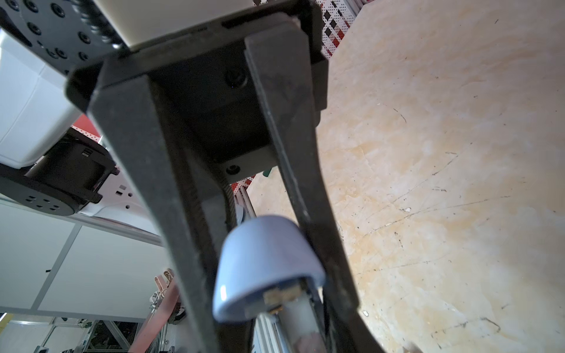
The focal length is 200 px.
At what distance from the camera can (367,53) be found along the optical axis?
20.27 inches

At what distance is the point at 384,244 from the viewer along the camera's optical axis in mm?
283

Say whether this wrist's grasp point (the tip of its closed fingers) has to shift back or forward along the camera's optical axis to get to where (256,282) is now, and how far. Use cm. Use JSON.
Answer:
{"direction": "back", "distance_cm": 5.2}

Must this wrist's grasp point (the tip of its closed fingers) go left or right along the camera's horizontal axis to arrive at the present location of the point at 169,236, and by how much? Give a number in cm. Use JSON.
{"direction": "left", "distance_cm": 2.8}

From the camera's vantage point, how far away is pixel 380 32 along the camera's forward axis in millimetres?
512

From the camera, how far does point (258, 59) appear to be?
61mm

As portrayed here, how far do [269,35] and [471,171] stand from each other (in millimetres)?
296

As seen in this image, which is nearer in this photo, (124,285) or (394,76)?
(394,76)

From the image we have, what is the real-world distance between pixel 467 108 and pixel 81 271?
3.761 ft

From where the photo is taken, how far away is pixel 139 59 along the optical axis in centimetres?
6.6

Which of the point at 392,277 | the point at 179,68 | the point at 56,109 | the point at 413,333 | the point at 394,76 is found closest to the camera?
the point at 179,68

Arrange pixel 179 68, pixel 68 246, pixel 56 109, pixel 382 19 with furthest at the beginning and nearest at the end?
pixel 68 246
pixel 382 19
pixel 56 109
pixel 179 68

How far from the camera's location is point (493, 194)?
0.218m

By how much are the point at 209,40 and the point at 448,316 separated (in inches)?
11.79

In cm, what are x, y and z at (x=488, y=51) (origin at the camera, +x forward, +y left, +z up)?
(28.6, -29.4, 16.5)

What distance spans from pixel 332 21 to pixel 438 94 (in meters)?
0.535

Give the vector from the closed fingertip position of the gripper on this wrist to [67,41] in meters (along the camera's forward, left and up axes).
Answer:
(0.022, 0.128, 0.123)

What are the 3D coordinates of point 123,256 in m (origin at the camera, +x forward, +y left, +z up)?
(0.731, 0.604, -0.292)

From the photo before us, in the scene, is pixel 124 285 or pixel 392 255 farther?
pixel 124 285

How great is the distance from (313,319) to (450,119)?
343mm

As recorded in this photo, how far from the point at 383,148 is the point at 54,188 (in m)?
0.476

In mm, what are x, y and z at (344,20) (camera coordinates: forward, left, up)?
(699, -206, 505)

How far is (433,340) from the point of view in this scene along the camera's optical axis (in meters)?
0.206

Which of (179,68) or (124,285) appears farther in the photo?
(124,285)

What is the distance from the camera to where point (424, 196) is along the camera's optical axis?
10.66 inches

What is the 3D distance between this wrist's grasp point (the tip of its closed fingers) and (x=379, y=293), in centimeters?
23.1

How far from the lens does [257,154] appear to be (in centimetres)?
10.8
